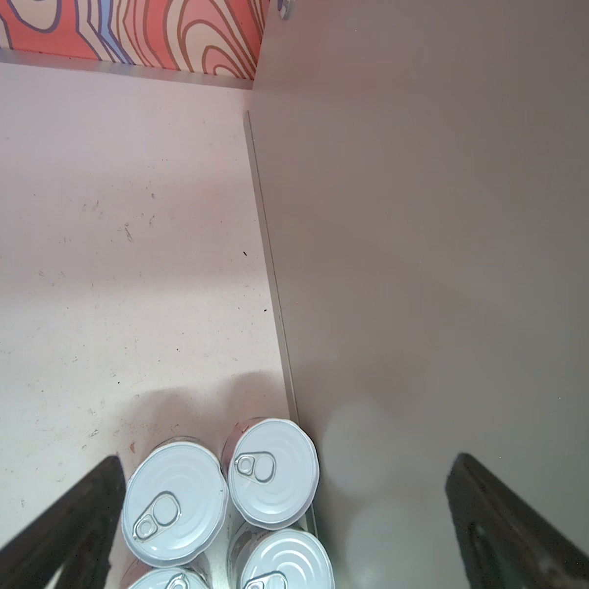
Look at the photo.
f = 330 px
distance camera to the lid seen at <274, 465>	27 centimeters.
width of the lid seen at <274, 465>	7 centimeters.
